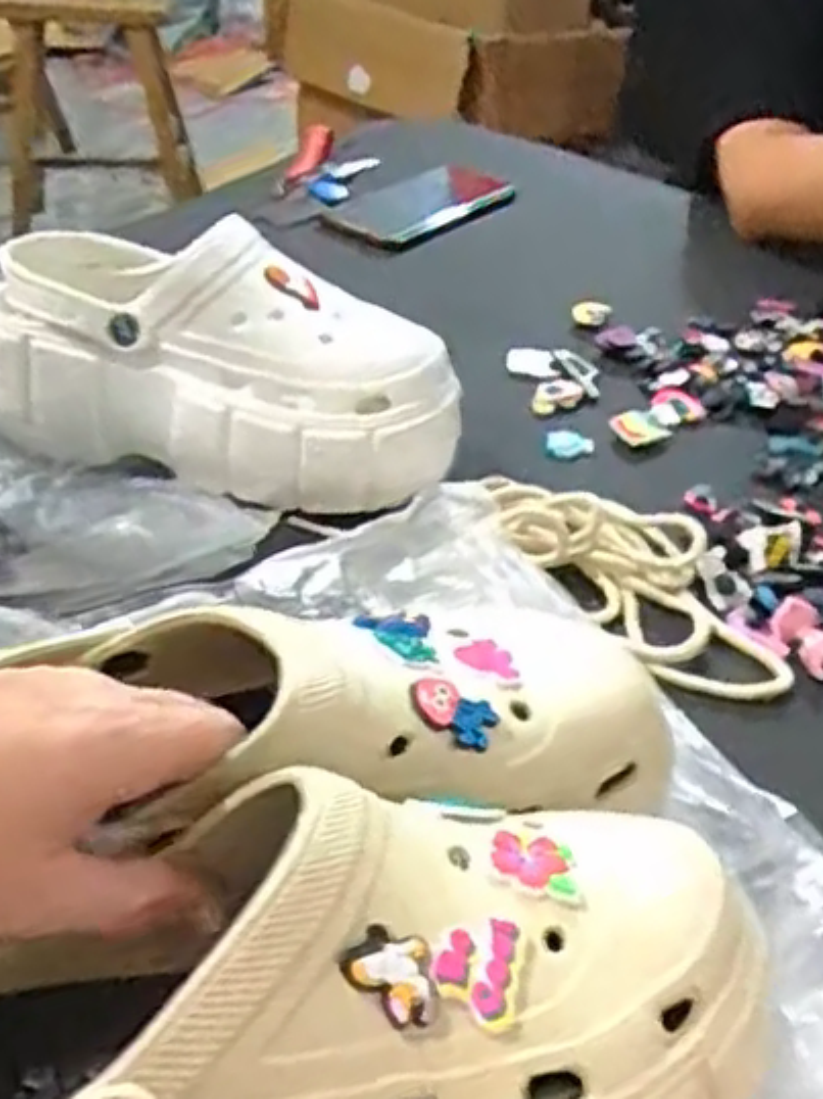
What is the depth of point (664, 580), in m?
0.57
